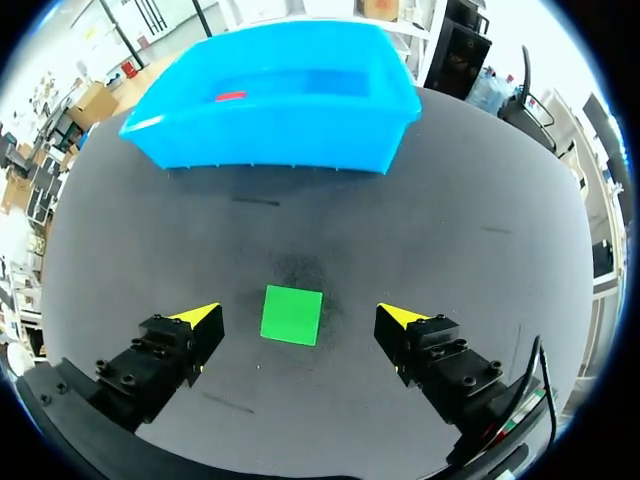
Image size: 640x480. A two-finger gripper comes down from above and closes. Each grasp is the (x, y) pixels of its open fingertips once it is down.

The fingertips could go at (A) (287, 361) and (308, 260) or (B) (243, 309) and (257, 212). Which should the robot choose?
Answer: A

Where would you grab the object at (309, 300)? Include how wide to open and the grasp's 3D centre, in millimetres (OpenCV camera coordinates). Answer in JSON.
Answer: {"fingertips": [[255, 305], [338, 318]], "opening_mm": 51, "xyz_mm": [-7, 47, 120]}

